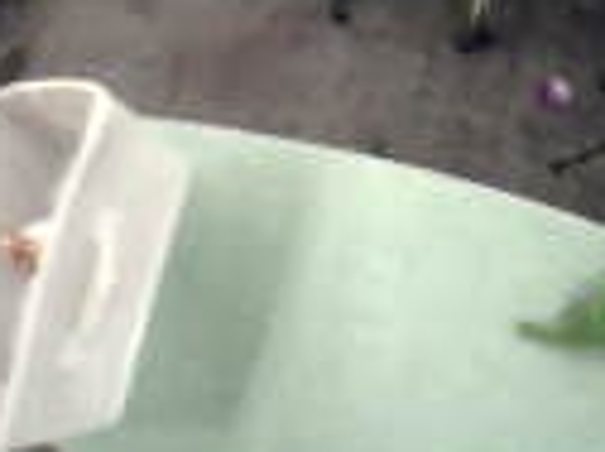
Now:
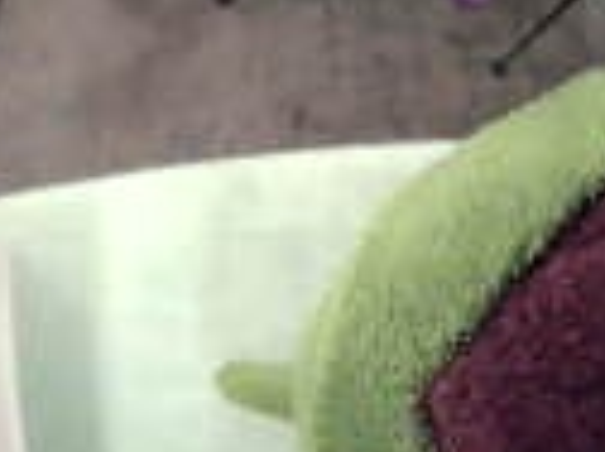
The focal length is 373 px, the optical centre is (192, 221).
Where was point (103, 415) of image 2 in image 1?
[258, 339]
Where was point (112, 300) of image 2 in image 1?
[305, 243]
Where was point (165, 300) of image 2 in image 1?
[360, 254]
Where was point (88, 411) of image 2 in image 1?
[241, 333]
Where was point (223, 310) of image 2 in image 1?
[410, 272]
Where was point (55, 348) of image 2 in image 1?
[220, 271]
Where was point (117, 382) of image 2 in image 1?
[287, 312]
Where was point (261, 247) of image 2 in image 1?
[450, 236]
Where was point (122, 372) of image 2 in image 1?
[296, 304]
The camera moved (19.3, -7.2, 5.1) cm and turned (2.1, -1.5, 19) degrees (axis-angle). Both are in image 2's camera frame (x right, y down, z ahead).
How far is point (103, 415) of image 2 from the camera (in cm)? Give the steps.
Same point in image 1: (258, 339)
Lens distortion: too large to triangulate
Depth ≈ 30.5 cm
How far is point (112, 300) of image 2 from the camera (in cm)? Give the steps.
Same point in image 1: (305, 243)
Lens distortion: small
Without the rotation = (305, 243) rotated by (-2.1, 1.5, -19) degrees = (319, 217)
Parallax in x = 319 − 112 = 207 px
Pixels from centre = 319 − 192 = 127 px
Depth = (focal length × move right − pixels from centre × move ahead) / parallax = (373 × 19.3 − 127 × 5.1) / 207 = (7198.9 − 647.7) / 207 = 6551.2 / 207 = 31.6 cm
